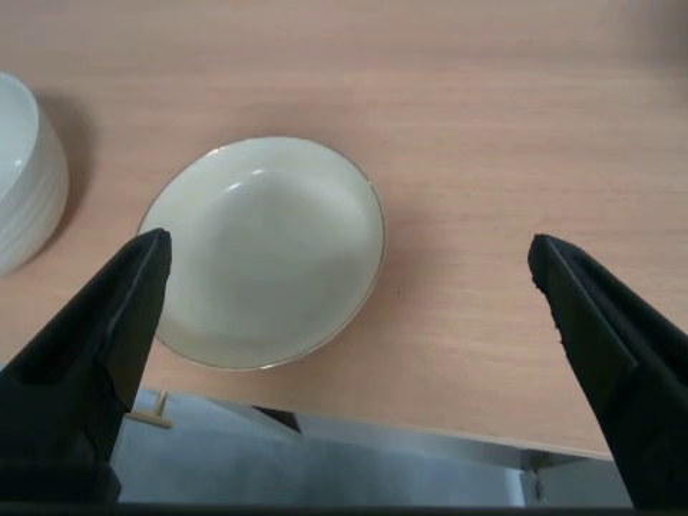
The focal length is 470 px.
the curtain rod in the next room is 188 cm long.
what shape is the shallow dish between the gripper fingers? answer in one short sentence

it's round.

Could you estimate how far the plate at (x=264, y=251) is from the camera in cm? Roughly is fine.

26

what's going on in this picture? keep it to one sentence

a shallow off-white dish with a thin shiny rim sits on a light wood surface between two dark gripper fingers, with part of a white bowl or cup at the left edge.

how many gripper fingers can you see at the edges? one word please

two

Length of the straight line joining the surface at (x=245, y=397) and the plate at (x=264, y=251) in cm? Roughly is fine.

8

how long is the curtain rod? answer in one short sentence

the curtain rod is 188 cm long.

